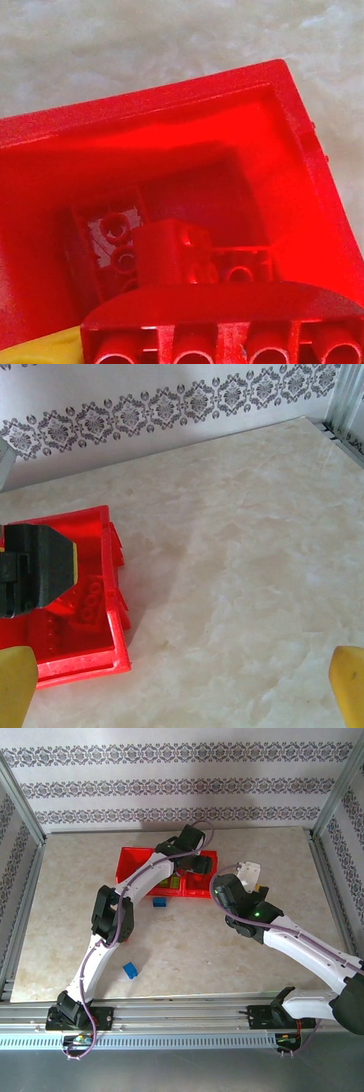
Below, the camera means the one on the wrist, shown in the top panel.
Q: Do you know how far the fingertips are from the red lego seen at 225,355?
A: 2.3cm
Q: In image terms, is the tray seen at 327,222 left of the end effector?
A: no
Q: Looking through the gripper camera, what's the vertical distance between the gripper's aim line and the tray seen at 327,222?
A: up 1.5cm
Q: how far in front of the tool tip is the tray seen at 327,222, along the approach
A: 4.2cm
